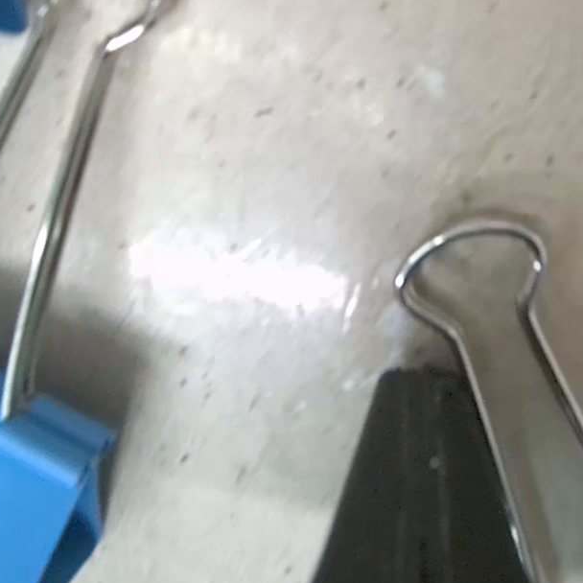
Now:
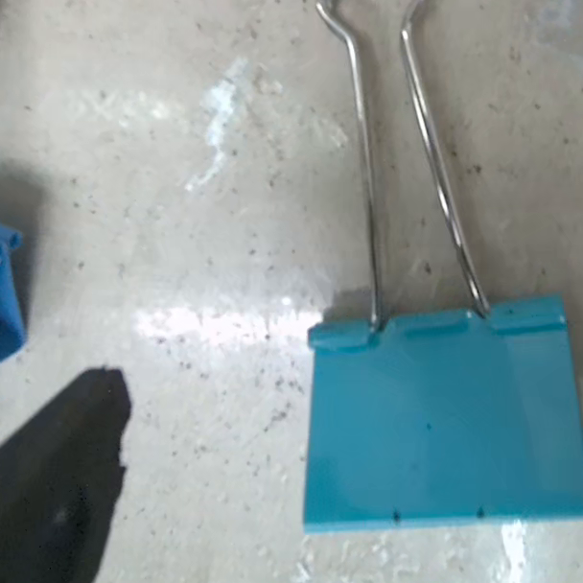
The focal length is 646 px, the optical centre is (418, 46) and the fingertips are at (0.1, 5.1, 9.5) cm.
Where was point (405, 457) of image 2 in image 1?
out of view
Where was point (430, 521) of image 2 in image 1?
out of view
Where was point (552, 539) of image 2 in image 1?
out of view
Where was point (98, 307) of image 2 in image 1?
[205, 513]
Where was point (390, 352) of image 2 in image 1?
out of view
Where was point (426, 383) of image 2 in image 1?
out of view
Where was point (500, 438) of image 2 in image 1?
out of view
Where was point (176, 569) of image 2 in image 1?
out of view
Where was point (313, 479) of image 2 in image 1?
out of view
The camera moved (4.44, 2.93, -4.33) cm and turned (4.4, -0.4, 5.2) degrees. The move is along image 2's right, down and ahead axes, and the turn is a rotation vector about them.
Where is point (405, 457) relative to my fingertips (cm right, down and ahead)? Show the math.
Same point in image 1: out of view, so can't triangulate
Depth ≈ 11.7 cm
Right of the camera ≈ -0.2 cm
Down from the camera ≈ 7.0 cm
Offset = (right, down, depth) - fingertips = (-0.2, 7.0, 11.7) - (0.1, 5.1, 9.5) = (-0.3, 1.9, 2.2) cm
Between the fingers? no
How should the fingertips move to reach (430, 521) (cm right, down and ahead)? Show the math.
Same point in image 1: out of view, so can't triangulate
Depth ≈ 11.0 cm
Right of the camera ≈ 0.2 cm
Down from the camera ≈ 7.5 cm
Offset = (right, down, depth) - fingertips = (0.2, 7.5, 11.0) - (0.1, 5.1, 9.5) = (0.1, 2.4, 1.5) cm
Between the fingers? no
